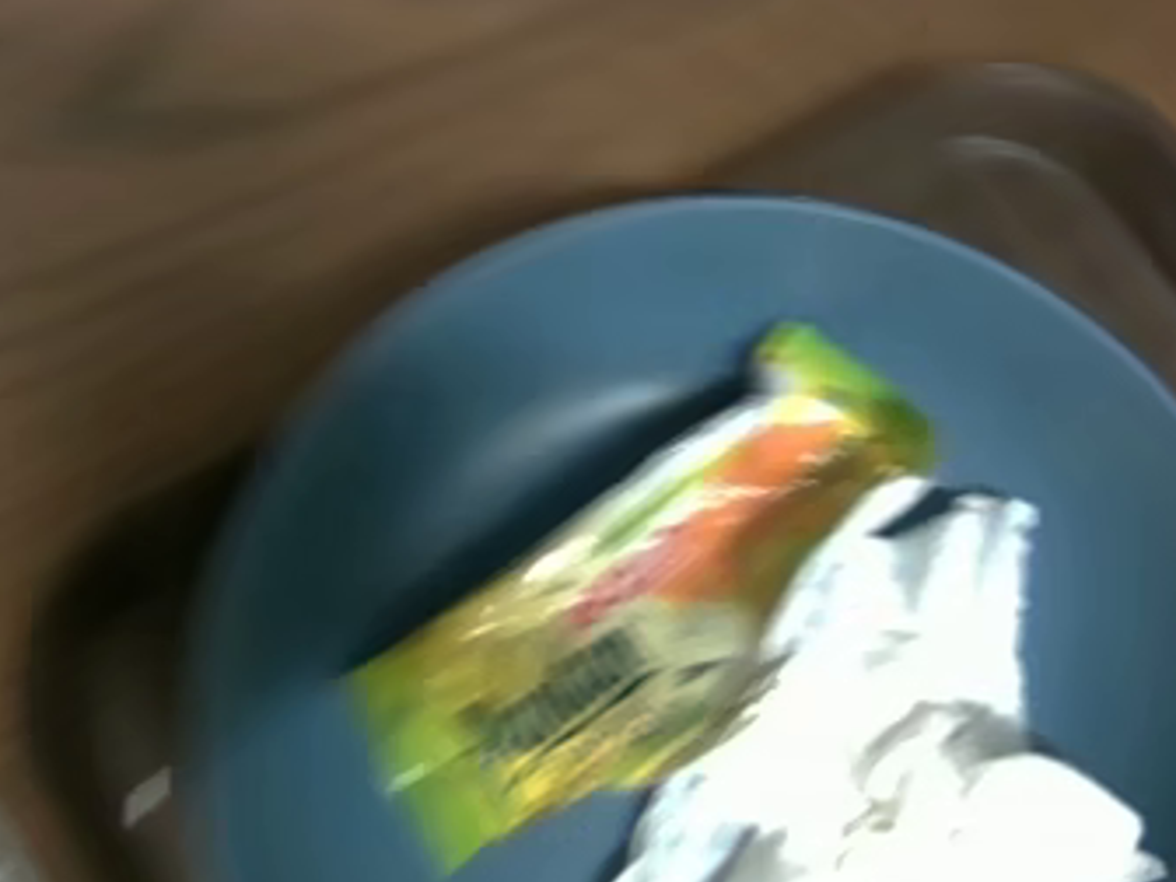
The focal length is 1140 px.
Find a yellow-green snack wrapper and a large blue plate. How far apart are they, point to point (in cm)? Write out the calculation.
Yellow-green snack wrapper: pixel (561, 687), depth ≈ 22.9 cm
Large blue plate: pixel (561, 355), depth ≈ 23.7 cm
Gap in the image plane ≈ 6.8 cm
Depth gap = 23.7 - 22.9 = 0.8 cm
Distance = √(gap in the image plane² + depth gap²) = √(6.8² + 0.8²) = 6.8 cm
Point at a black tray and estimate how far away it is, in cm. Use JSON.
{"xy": [1006, 155], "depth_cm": 27.5}
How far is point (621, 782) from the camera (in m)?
0.225
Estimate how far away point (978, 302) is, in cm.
21.8
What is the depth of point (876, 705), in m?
0.219
